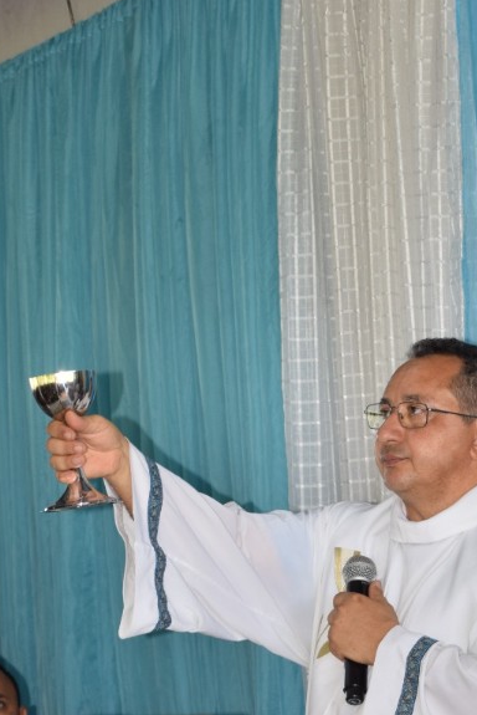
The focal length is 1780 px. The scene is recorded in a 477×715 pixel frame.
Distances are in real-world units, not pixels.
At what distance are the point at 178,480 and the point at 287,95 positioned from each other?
1750 millimetres

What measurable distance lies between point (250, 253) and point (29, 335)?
1242 millimetres

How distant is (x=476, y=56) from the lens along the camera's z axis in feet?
14.9

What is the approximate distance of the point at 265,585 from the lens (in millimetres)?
3942

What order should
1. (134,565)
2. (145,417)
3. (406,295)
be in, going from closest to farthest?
(134,565)
(406,295)
(145,417)

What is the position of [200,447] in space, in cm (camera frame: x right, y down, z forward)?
(-12, 27, 548)

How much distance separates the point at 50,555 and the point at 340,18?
2.15 m

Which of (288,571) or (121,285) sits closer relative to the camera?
(288,571)

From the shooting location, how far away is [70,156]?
19.9ft

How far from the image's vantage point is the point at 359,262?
492cm

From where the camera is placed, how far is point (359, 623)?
3434 mm

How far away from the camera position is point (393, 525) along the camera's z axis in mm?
3919

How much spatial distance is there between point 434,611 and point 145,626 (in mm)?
601

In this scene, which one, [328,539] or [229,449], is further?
[229,449]

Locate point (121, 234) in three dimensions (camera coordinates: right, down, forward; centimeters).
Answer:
(-38, -40, 587)

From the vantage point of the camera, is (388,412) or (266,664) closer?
(388,412)

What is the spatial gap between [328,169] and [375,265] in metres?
0.35

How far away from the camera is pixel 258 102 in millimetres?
5336

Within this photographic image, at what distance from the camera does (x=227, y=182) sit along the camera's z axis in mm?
5433

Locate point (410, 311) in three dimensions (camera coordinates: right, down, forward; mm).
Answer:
(447, -120, 4645)

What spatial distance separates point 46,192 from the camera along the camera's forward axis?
6.22m

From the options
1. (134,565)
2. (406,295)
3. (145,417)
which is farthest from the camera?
(145,417)

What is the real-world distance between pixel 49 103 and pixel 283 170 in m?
1.37
